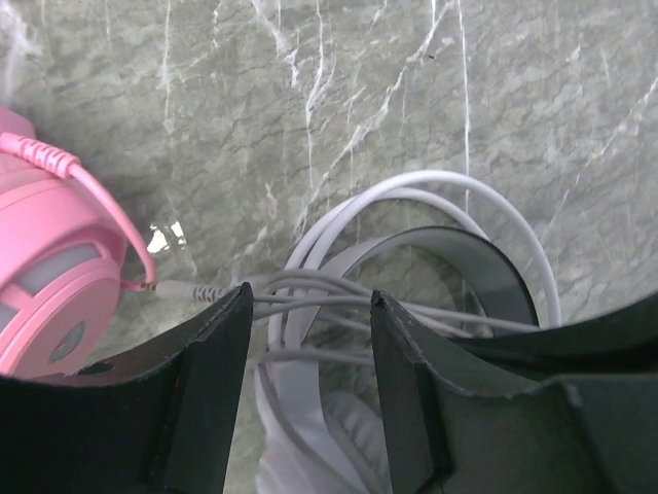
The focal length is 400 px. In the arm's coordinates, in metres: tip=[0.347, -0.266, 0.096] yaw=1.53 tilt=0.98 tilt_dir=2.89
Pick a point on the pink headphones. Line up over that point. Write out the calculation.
Pink headphones: pixel (65, 228)
Spot straight below the gripper: (301, 295)
Error right in the image ≈ -0.081 m
Error up in the image ≈ 0.022 m
Image right, in the arm's axes = (cos(yaw), sin(yaw)) = (cos(1.53), sin(1.53)) = (0.041, 0.999)
Image up, in the arm's axes = (-sin(yaw), cos(yaw)) = (-0.999, 0.041)
Move = error right × image right + error up × image up = -0.081 × (0.041, 0.999) + 0.022 × (-0.999, 0.041) = (-0.025, -0.080) m
New position = tip + move = (0.347, -0.266) + (-0.025, -0.080) = (0.322, -0.346) m
Length of the move = √((-0.025)² + (-0.080)²) = 0.084 m
Lined up before moving (within 0.02 m)? 0.084 ≥ 0.02, so no
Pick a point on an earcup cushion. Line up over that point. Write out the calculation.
Earcup cushion: pixel (355, 426)
Spot straight below the gripper: (301, 295)
Error right in the image ≈ 0.023 m
Error up in the image ≈ -0.054 m
Image right, in the arm's axes = (cos(yaw), sin(yaw)) = (cos(1.53), sin(1.53)) = (0.041, 0.999)
Image up, in the arm's axes = (-sin(yaw), cos(yaw)) = (-0.999, 0.041)
Move = error right × image right + error up × image up = 0.023 × (0.041, 0.999) + (-0.054) × (-0.999, 0.041) = (0.055, 0.021) m
New position = tip + move = (0.347, -0.266) + (0.055, 0.021) = (0.402, -0.245) m
Length of the move = √(0.055² + 0.021²) = 0.059 m
Lined up before moving (within 0.02 m)? 0.059 ≥ 0.02, so no
